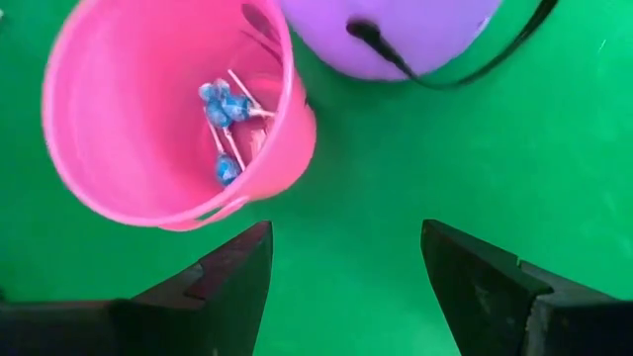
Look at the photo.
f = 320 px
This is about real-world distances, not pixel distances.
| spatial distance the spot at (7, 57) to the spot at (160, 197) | 32.1 cm. |
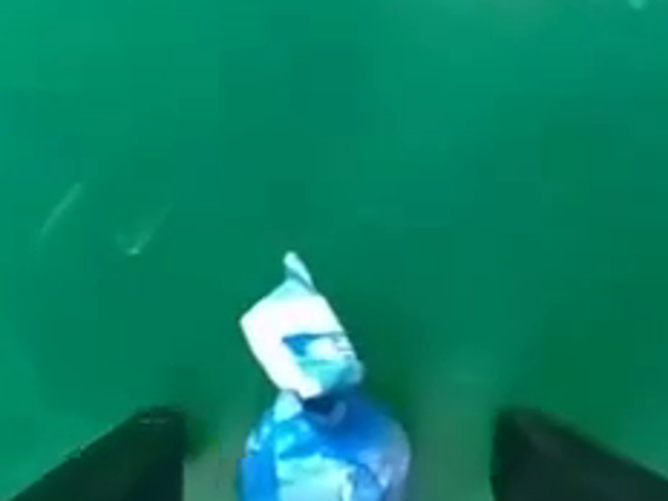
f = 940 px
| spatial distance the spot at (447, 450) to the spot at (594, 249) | 3.0 cm. |
